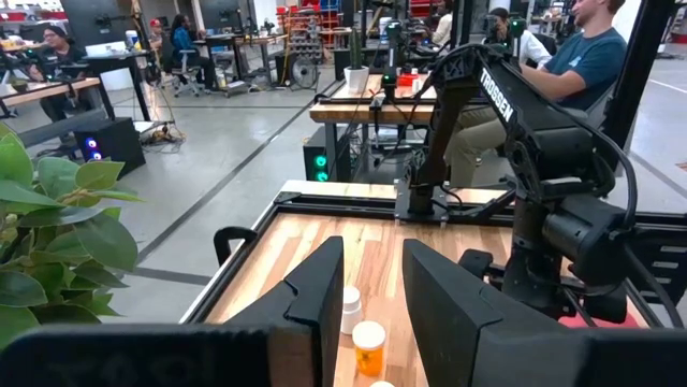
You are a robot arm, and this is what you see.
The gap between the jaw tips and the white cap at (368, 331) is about 41.4 centimetres.
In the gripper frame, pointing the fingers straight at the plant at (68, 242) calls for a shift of 16.7 centimetres to the left and 3.5 centimetres down.
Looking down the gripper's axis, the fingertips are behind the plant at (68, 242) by 7.6 centimetres.
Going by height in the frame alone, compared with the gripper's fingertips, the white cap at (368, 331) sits lower.
